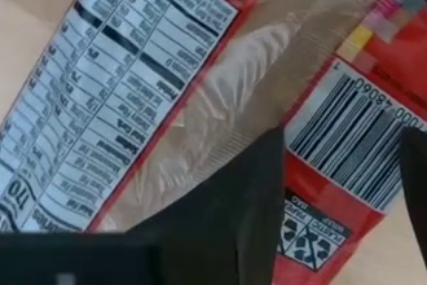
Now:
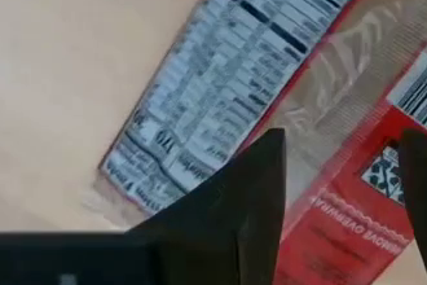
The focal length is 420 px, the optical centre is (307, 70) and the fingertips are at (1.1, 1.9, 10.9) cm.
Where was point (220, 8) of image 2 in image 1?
[79, 36]
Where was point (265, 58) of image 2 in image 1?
[135, 95]
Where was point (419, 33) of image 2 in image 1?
[311, 65]
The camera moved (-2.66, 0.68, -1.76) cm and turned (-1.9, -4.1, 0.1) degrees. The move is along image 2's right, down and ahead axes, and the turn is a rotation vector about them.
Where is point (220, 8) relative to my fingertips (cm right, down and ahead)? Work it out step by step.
Same point in image 1: (79, 36)
Lens distortion: small
With the camera's turn undone = (79, 36) rotated by (1.9, 4.1, -0.1) degrees = (116, 24)
Parallax in x = 116 - 220 = -104 px
Pixels from centre = 116 - 307 = -191 px
Depth = (focal length · move right - pixels from centre · move ahead) / parallax = (420 · (-2.66) - (-191) · (-1.76)) / (-104) = (-1117.2 - 336.16) / (-104) = -1453.36 / (-104) = 14.0 cm
Right of the camera = (x - centre x) · depth / focal length = (220 - 307) · 14.0 / 420 = -2.9 cm
Down from the camera = (y - centre y) · depth / focal length = (8 - 70) · 14.0 / 420 = -2.1 cm
From the fingertips = (right, down, depth) - fingertips = (-2.9, -2.1, 14.0) - (1.1, 1.9, 10.9) = (-4.0, -4.0, 3.1) cm
Between the fingers? no
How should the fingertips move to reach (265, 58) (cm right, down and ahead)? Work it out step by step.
Same point in image 1: (135, 95)
Lens distortion: small
With the camera's turn undone = (135, 95) rotated by (1.9, 4.1, -0.1) degrees = (169, 81)
Parallax in x = 169 - 265 = -96 px
Pixels from centre = 169 - 307 = -138 px
Depth = (focal length · move right - pixels from centre · move ahead) / parallax = (420 · (-2.66) - (-138) · (-1.76)) / (-96) = (-1117.2 - 242.88) / (-96) = -1360.08 / (-96) = 14.2 cm
Right of the camera = (x - centre x) · depth / focal length = (265 - 307) · 14.2 / 420 = -1.4 cm
Down from the camera = (y - centre y) · depth / focal length = (58 - 70) · 14.2 / 420 = -0.4 cm
From the fingertips = (right, down, depth) - fingertips = (-1.4, -0.4, 14.2) - (1.1, 1.9, 10.9) = (-2.5, -2.3, 3.3) cm
Between the fingers? no
